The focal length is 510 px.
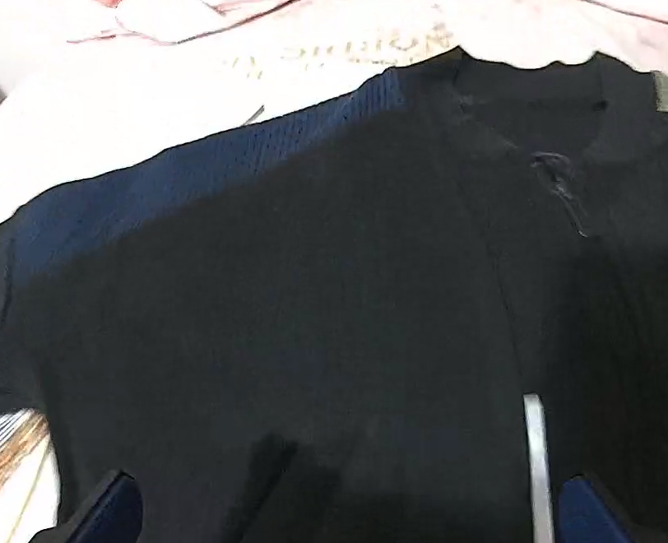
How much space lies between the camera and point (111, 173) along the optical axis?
0.27 m

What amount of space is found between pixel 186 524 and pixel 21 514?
8.3 centimetres

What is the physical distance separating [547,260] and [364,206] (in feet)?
0.26

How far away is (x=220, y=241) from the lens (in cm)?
21.5

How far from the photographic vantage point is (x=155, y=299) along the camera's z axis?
201mm

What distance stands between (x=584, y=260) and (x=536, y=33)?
22.3cm

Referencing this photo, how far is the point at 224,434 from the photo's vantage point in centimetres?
15.6

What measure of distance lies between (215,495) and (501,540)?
87mm

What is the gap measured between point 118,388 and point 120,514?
89 mm

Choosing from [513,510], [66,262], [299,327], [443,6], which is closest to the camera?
[513,510]

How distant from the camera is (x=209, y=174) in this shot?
24.9 cm

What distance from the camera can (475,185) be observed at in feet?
0.68

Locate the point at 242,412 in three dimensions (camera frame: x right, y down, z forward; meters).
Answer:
(-0.030, 0.046, 0.160)

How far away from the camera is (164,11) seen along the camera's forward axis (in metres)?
0.40

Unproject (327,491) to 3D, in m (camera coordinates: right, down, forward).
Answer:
(-0.002, 0.064, 0.138)

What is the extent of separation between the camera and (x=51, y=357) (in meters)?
0.19

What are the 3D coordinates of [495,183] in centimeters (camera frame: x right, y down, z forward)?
(6.8, -3.9, 20.8)

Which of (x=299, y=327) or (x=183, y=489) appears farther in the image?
(x=299, y=327)

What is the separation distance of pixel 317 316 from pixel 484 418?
0.07m

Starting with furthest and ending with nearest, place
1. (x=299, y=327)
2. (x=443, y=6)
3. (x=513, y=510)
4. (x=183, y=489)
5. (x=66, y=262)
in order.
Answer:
(x=443, y=6) → (x=66, y=262) → (x=299, y=327) → (x=183, y=489) → (x=513, y=510)

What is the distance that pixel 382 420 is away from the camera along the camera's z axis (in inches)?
5.87

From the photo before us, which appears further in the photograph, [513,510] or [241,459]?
[241,459]

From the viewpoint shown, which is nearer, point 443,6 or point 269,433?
point 269,433
